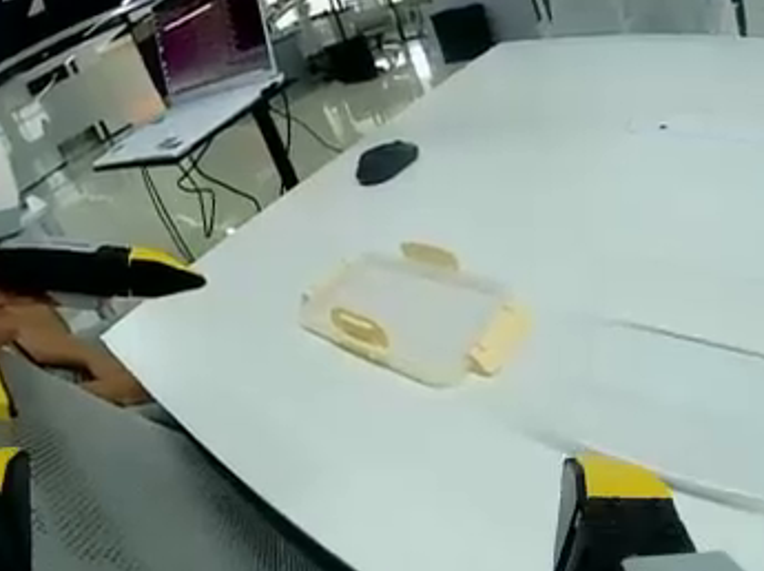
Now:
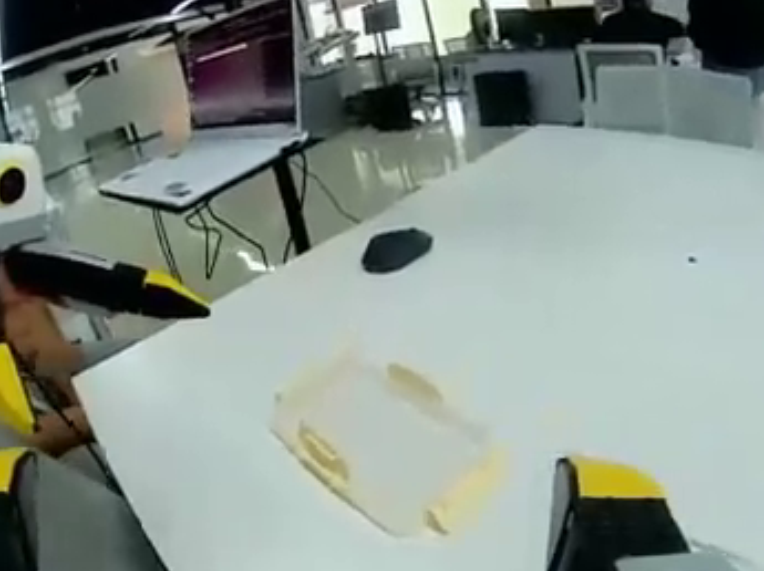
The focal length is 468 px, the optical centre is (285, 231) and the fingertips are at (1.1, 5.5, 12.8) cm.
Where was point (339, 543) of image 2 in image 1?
[391, 403]
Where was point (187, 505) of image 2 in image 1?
[237, 409]
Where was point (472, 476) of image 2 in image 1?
[503, 319]
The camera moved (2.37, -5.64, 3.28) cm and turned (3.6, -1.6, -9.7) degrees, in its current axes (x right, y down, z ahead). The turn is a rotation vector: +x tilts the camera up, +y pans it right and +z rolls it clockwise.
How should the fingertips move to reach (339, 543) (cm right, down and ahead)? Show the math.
In image 1: (391, 403)
Lens distortion: too large to triangulate
Depth by eye ≈ 25.5 cm
Right of the camera ≈ 3.5 cm
Down from the camera ≈ 20.4 cm
Offset = (right, down, depth) - fingertips = (3.5, 20.4, 25.5) - (1.1, 5.5, 12.8) = (2.4, 14.9, 12.7) cm
Between the fingers? no
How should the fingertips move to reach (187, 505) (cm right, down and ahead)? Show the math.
In image 1: (237, 409)
Lens distortion: too large to triangulate
Depth by eye ≈ 31.1 cm
Right of the camera ≈ -7.6 cm
Down from the camera ≈ 21.2 cm
Offset = (right, down, depth) - fingertips = (-7.6, 21.2, 31.1) - (1.1, 5.5, 12.8) = (-8.7, 15.7, 18.3) cm
Between the fingers? no
